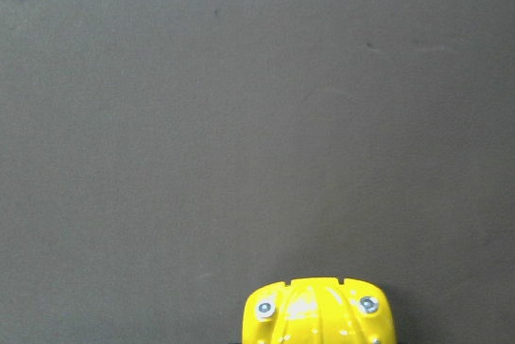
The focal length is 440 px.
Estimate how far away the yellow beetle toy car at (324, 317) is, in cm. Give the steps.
True size ≈ 4.3 cm
Edges: (243, 317), (391, 317)
Size in the image = 391 − 243 = 148 px
Depth = focal length × true size / size in the image = 440 × 4.3 / 148 = 12.8 cm
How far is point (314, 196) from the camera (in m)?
0.162
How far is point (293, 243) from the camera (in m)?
0.162
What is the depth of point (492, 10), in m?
0.160
